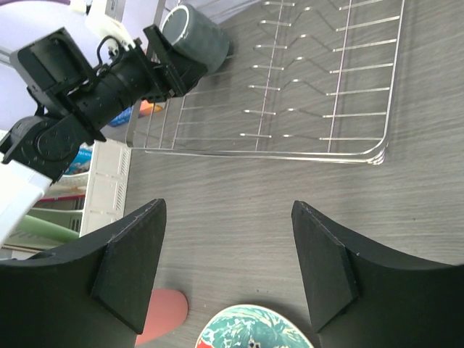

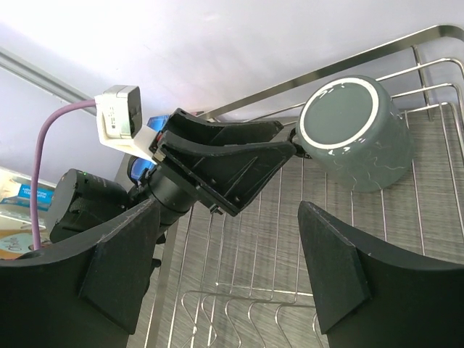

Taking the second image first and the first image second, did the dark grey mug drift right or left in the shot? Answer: Left.
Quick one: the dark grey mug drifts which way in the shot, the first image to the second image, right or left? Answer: Right.
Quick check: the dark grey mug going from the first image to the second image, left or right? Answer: Right.
